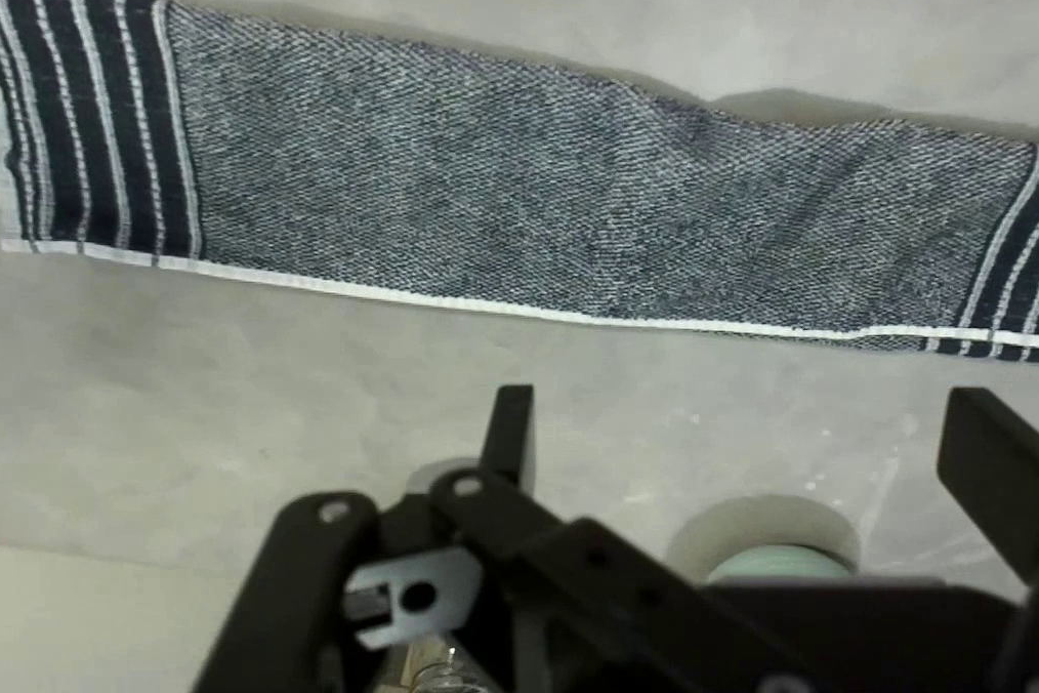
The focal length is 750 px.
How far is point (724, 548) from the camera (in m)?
0.619
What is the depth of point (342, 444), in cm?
56.1
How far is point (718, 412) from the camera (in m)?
0.536
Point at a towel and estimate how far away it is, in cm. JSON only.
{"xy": [213, 143], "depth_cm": 41.6}
